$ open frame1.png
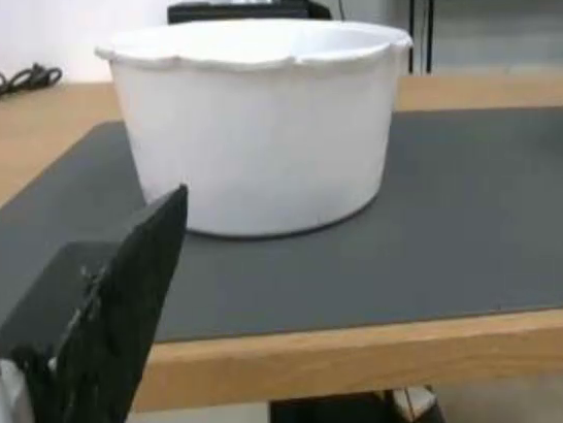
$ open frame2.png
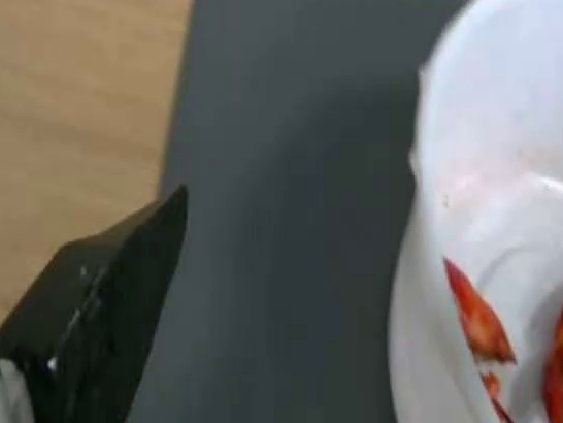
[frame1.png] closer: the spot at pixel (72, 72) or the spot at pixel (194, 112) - the spot at pixel (194, 112)
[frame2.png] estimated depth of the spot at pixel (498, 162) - 25 cm
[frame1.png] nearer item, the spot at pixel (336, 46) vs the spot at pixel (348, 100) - the spot at pixel (348, 100)
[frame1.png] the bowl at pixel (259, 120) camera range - 31 cm
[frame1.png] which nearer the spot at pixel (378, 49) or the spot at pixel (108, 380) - the spot at pixel (108, 380)
